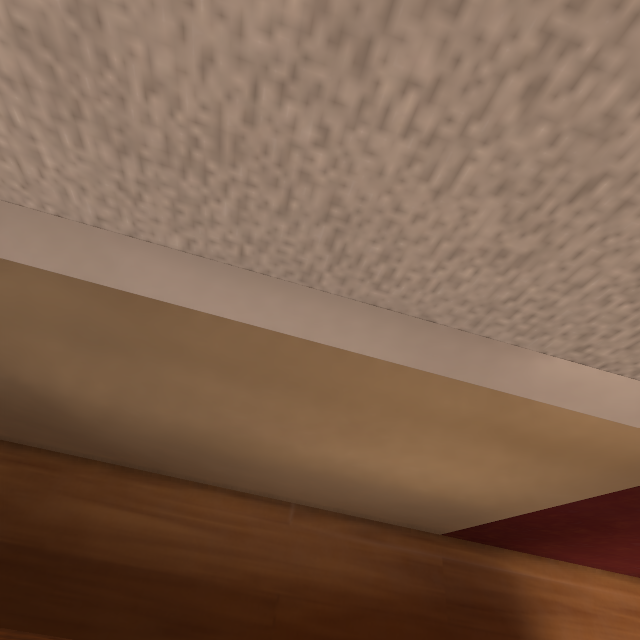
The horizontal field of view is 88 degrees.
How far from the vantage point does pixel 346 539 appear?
0.828m

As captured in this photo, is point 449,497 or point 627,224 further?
point 449,497

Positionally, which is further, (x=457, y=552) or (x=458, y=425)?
(x=457, y=552)

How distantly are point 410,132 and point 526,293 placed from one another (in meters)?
0.073

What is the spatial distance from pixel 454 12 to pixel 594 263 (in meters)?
0.085

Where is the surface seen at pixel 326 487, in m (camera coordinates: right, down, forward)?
(0.014, 0.355, 0.700)

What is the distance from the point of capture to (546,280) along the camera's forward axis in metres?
0.114

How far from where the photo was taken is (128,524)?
74.2 centimetres

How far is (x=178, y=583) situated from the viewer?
70.2 centimetres

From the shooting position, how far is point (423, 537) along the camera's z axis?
0.875m

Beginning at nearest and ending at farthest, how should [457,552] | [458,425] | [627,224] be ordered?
[627,224] < [458,425] < [457,552]

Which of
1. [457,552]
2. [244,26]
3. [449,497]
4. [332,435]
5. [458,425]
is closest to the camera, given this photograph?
[244,26]

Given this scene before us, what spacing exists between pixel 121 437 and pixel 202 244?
668 millimetres

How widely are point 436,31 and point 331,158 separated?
0.116ft

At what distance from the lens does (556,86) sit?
75 millimetres

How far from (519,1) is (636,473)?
604 mm

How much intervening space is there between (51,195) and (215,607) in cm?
87.5

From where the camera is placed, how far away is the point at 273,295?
211mm

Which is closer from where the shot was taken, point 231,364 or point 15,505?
point 231,364

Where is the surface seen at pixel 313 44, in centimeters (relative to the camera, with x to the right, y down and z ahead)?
(-0.1, -6.3, 7.5)

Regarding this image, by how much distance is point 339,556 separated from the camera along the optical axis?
80.2cm

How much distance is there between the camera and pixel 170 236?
0.403 ft

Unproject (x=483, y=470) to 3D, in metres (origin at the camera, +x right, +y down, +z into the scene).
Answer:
(0.253, 0.233, 0.510)
